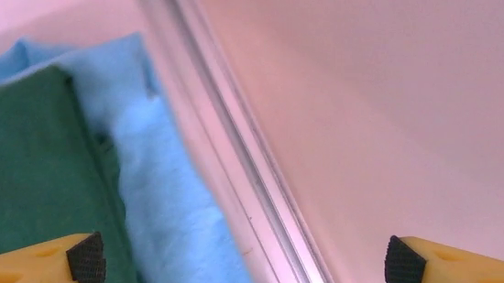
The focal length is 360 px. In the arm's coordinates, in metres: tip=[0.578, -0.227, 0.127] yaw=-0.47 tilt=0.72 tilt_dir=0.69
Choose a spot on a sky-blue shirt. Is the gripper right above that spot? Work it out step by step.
Sky-blue shirt: at (169, 207)
Where the gripper would land: (185, 224)
Gap right in the image ≈ -0.008 m
Gap up in the image ≈ 0.008 m
Image right, in the arm's axes = (cos(yaw), sin(yaw)) = (cos(-0.47), sin(-0.47)) = (0.892, -0.453)
Image up, in the arm's axes = (-sin(yaw), cos(yaw)) = (0.453, 0.892)
Move = gap right × image right + gap up × image up = -0.008 × (0.892, -0.453) + 0.008 × (0.453, 0.892) = (-0.004, 0.011) m
Target = tip + move = (0.578, -0.227) + (-0.004, 0.011) = (0.574, -0.216) m
Length of the move = √((-0.004)² + 0.011²) = 0.012 m
Lined up (within 0.02 m)? 0.012 < 0.02, so yes
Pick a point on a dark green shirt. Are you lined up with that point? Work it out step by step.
Dark green shirt: at (13, 153)
Where the gripper would land: (185, 224)
Gap right in the image ≈ -0.075 m
Gap up in the image ≈ 0.031 m
Image right, in the arm's axes = (cos(yaw), sin(yaw)) = (cos(-0.47), sin(-0.47)) = (0.892, -0.453)
Image up, in the arm's axes = (-sin(yaw), cos(yaw)) = (0.453, 0.892)
Move = gap right × image right + gap up × image up = -0.075 × (0.892, -0.453) + 0.031 × (0.453, 0.892) = (-0.053, 0.062) m
Target = tip + move = (0.578, -0.227) + (-0.053, 0.062) = (0.525, -0.165) m
Length of the move = √((-0.053)² + 0.062²) = 0.082 m
Lined up (within 0.02 m)? 0.082 ≥ 0.02, so no
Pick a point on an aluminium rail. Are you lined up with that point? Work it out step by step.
Aluminium rail: at (224, 143)
Where the gripper would land: (185, 224)
Gap right in the image ≈ 0.024 m
Gap up in the image ≈ 0.044 m
Image right, in the arm's axes = (cos(yaw), sin(yaw)) = (cos(-0.47), sin(-0.47)) = (0.892, -0.453)
Image up, in the arm's axes = (-sin(yaw), cos(yaw)) = (0.453, 0.892)
Move = gap right × image right + gap up × image up = 0.024 × (0.892, -0.453) + 0.044 × (0.453, 0.892) = (0.041, 0.028) m
Target = tip + move = (0.578, -0.227) + (0.041, 0.028) = (0.619, -0.199) m
Length of the move = √(0.041² + 0.028²) = 0.050 m
Lined up (within 0.02 m)? 0.050 ≥ 0.02, so no
